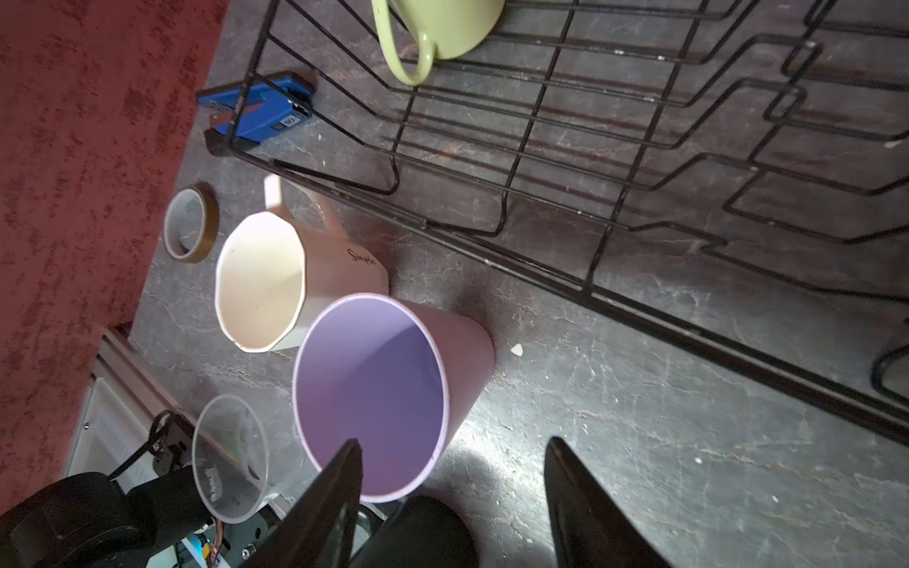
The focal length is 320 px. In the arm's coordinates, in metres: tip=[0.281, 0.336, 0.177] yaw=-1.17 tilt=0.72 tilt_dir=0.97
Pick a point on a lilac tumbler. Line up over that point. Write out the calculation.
Lilac tumbler: pixel (374, 393)
Where the gripper would land: (536, 373)
Error right in the image ≈ -0.088 m
Error up in the image ≈ -0.006 m
Image right, in the arm's axes = (cos(yaw), sin(yaw)) = (cos(-1.17), sin(-1.17)) = (0.390, -0.921)
Image up, in the arm's axes = (-sin(yaw), cos(yaw)) = (0.921, 0.390)
Move = error right × image right + error up × image up = -0.088 × (0.390, -0.921) + (-0.006) × (0.921, 0.390) = (-0.040, 0.079) m
Goal = tip + move = (0.281, 0.336) + (-0.040, 0.079) = (0.241, 0.415) m
Length of the move = √((-0.040)² + 0.079²) = 0.089 m
Already lined up (within 0.02 m)? 0.089 ≥ 0.02, so no
